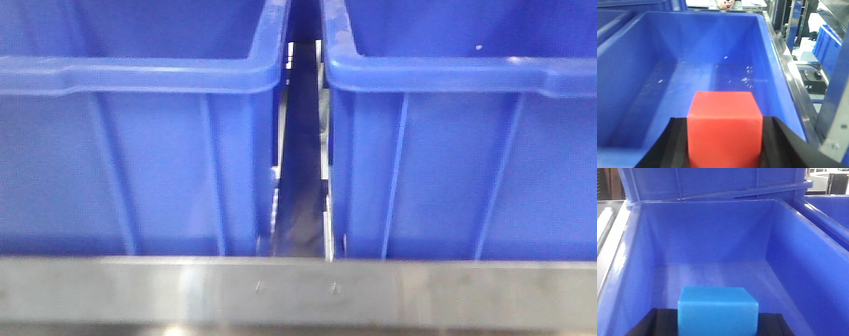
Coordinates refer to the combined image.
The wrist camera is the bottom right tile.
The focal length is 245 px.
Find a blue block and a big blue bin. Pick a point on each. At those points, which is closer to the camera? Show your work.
Blue block: at (717, 329), depth ≈ 10.2 cm
Big blue bin: at (795, 262), depth ≈ 52.4 cm
Depths: 10.2 < 52.4
Closer: blue block
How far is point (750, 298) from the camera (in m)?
0.106
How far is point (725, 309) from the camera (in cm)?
10.0
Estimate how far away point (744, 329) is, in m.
0.102
